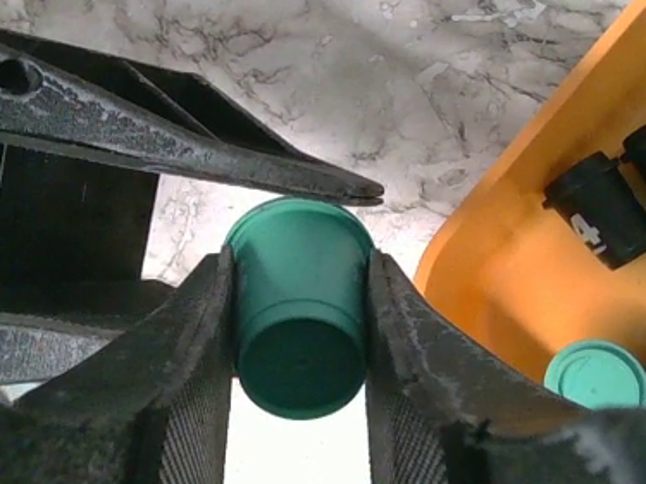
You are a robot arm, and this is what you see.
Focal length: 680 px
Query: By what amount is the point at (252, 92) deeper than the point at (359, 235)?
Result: 24.0 centimeters.
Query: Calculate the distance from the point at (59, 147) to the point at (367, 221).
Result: 22.0 centimeters.
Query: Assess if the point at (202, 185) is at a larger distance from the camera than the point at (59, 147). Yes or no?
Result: Yes.
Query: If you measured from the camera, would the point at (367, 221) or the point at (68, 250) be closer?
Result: The point at (68, 250).
